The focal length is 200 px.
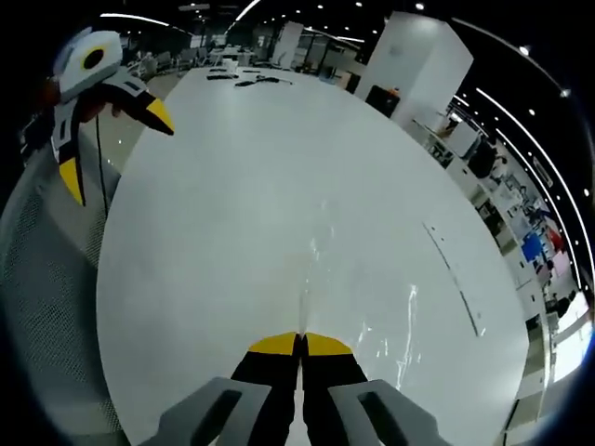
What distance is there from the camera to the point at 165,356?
13.1 centimetres

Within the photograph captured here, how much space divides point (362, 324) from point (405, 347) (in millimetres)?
81

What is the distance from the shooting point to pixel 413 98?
63.08 inches

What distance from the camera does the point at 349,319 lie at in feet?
0.693

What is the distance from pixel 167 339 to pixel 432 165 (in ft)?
3.446

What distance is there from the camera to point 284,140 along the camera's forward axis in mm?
394

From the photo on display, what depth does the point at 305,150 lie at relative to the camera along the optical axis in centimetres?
39.1

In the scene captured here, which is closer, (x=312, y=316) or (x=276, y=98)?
(x=312, y=316)

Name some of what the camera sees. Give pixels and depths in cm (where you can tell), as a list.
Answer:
- chair (47,307)
- table (232,187): 27.2 cm
- bag (386,321): 22.2 cm

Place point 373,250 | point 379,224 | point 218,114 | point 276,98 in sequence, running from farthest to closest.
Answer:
point 276,98, point 218,114, point 379,224, point 373,250

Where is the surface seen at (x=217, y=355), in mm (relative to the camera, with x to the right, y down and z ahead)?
(-77, 110, 151)

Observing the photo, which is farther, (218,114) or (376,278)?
(218,114)

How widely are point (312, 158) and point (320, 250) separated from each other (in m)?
0.221

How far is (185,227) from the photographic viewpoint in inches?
8.44

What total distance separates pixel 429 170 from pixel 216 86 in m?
0.944

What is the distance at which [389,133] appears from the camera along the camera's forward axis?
2.413 ft

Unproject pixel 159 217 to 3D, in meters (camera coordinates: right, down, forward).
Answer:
(-0.180, -0.028, 0.208)

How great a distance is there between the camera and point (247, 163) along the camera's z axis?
0.314 meters
